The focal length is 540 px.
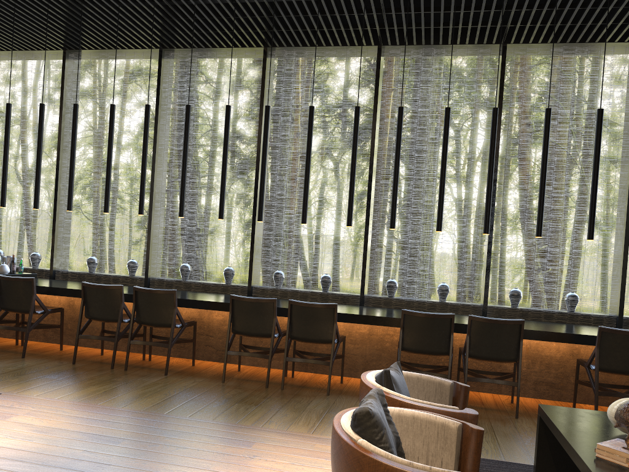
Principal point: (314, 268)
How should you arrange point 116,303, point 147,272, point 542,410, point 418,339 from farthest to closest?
point 147,272, point 116,303, point 418,339, point 542,410

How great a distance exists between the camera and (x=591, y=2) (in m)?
5.38

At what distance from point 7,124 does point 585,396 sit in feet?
23.4

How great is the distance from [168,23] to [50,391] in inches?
183

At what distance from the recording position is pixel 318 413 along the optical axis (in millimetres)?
4303

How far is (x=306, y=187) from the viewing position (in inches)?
229

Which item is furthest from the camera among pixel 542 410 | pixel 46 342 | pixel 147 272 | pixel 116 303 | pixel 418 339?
pixel 147 272

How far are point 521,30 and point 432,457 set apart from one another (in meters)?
5.82

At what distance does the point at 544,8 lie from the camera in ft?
18.2

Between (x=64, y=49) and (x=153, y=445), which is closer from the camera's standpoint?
(x=153, y=445)

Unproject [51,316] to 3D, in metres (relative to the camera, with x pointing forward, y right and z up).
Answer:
(6.45, -3.12, -0.57)

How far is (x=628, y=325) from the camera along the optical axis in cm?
630

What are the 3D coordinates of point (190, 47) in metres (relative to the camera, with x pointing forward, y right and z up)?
(7.31, -1.66, 2.97)

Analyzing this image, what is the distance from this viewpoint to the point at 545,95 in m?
6.48

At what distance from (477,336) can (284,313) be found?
1.90 metres

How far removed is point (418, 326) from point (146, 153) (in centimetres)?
367

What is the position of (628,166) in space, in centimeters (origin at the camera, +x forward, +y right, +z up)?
(629, 363, 118)

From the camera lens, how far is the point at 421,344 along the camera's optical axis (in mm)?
4831

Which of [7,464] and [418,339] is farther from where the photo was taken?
[418,339]

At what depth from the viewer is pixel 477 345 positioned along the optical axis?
15.5 feet

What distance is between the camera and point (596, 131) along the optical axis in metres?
5.23

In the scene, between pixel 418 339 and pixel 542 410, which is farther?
pixel 418 339

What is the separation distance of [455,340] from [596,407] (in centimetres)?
143
